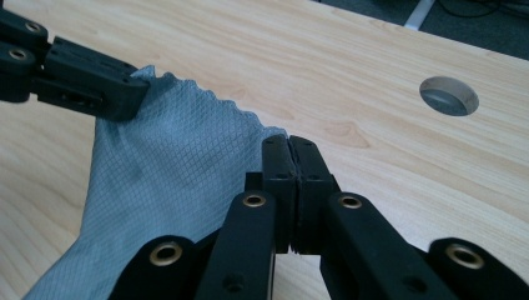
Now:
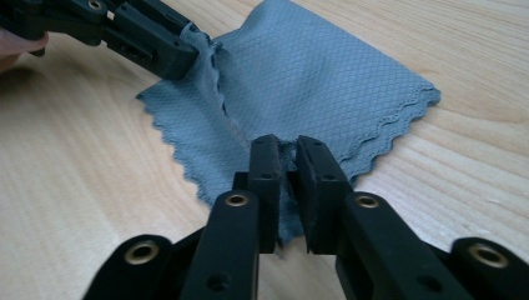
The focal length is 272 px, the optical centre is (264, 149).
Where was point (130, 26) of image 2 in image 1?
moved
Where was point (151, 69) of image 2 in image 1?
moved
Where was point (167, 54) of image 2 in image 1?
moved
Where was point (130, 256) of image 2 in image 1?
on the gripper
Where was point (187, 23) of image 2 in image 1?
moved
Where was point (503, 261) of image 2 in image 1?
on the gripper
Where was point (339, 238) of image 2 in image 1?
on the gripper
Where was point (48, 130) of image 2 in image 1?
out of view
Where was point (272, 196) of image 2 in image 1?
on the gripper
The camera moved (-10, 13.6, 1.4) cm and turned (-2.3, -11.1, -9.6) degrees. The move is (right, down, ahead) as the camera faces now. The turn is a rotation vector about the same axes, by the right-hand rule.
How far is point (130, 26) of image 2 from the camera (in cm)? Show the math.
Match in image 1: it moved, so can't triangulate
Depth by eye: about 13.1 cm
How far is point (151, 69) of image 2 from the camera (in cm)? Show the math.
Match in image 1: it moved, so can't triangulate
Depth by eye: about 14.3 cm
